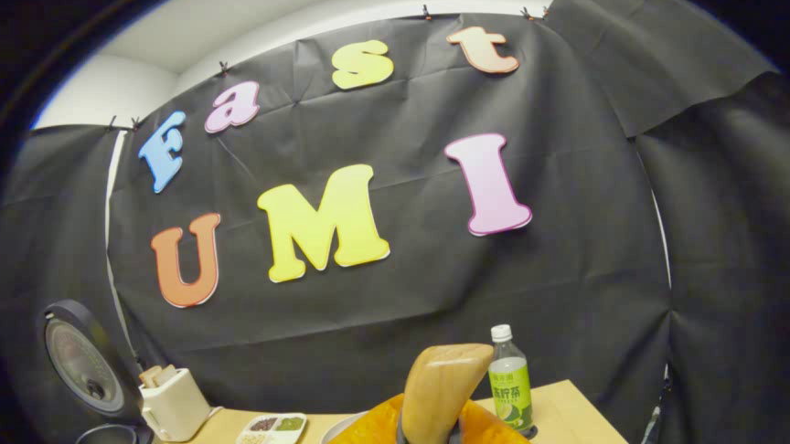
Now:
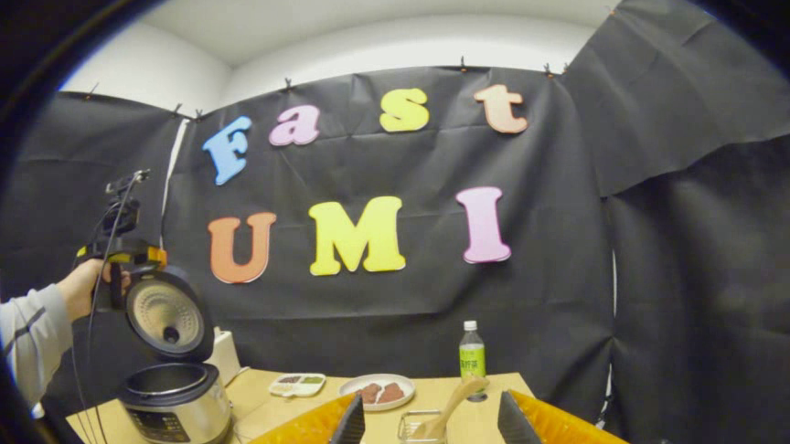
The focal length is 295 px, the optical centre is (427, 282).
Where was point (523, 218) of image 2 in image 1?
[539, 169]
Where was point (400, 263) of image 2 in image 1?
[383, 250]
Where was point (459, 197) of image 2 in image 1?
[449, 151]
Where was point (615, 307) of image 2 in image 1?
[669, 273]
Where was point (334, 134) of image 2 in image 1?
[277, 105]
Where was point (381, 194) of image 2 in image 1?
[345, 163]
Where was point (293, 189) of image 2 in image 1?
[236, 179]
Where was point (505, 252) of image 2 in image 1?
[524, 215]
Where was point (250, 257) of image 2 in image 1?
[199, 271]
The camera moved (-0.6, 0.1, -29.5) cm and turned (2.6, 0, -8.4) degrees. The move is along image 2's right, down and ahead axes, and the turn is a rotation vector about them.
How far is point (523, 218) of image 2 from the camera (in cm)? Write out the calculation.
Same point in image 1: (539, 169)
Lens distortion: too large to triangulate
Depth ≈ 102.1 cm
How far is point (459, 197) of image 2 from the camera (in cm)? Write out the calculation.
Same point in image 1: (449, 151)
Lens distortion: too large to triangulate
Depth ≈ 104.8 cm
